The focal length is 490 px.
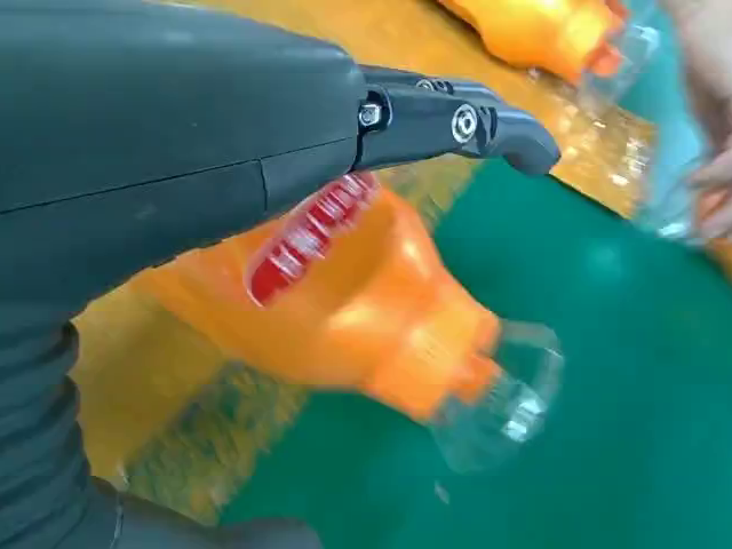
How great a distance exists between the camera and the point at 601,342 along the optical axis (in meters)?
0.234

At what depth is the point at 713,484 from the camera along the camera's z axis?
0.669ft

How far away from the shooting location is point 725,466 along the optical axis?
0.210 metres

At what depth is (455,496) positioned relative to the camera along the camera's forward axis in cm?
18.3

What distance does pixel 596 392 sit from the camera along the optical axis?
0.714ft

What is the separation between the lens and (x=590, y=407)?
0.213 metres
